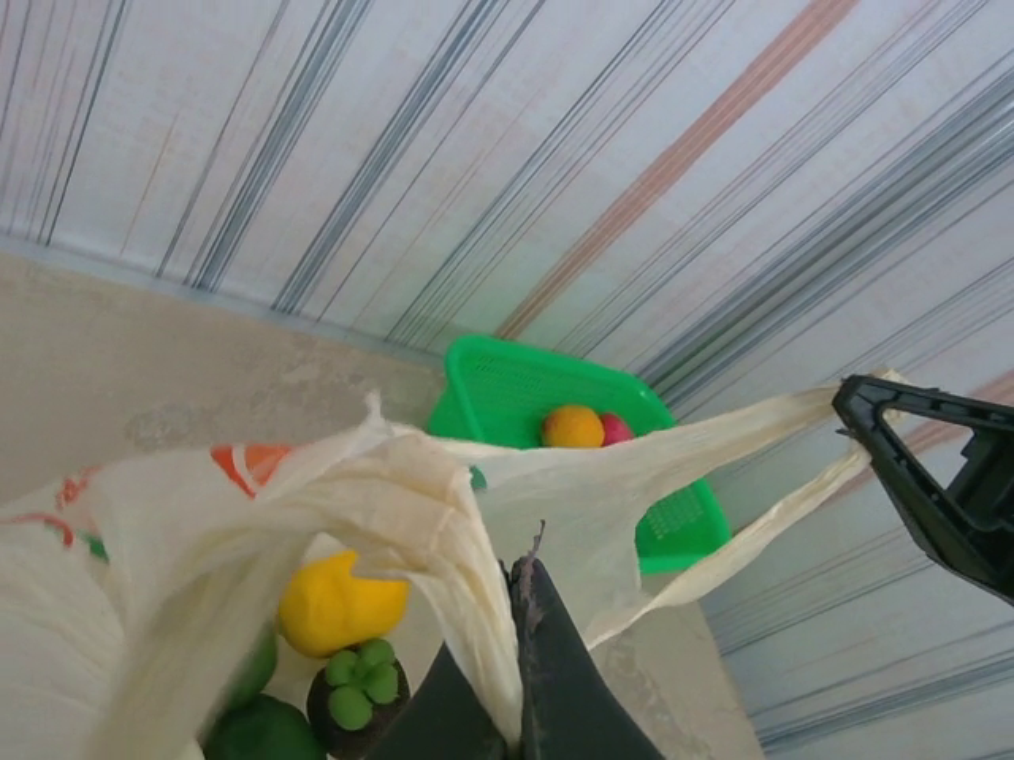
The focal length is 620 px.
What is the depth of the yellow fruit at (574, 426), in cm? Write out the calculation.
True span ≈ 7.2 cm
Endpoints: (542, 426), (602, 426)
Span in pixels = 602 - 542 = 60 px
Distance = focal length · true span / span in pixels = 620 · 7.2 / 60 = 74.4 cm
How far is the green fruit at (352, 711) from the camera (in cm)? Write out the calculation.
True span ≈ 2.5 cm
Endpoints: (337, 689), (362, 727)
Span in pixels = √((362 - 337)² + (727 - 689)²) = 45 px
Distance = focal length · true span / span in pixels = 620 · 2.5 / 45 = 34.4 cm
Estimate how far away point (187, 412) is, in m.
0.492
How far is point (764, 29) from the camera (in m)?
0.546
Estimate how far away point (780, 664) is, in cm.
75.0
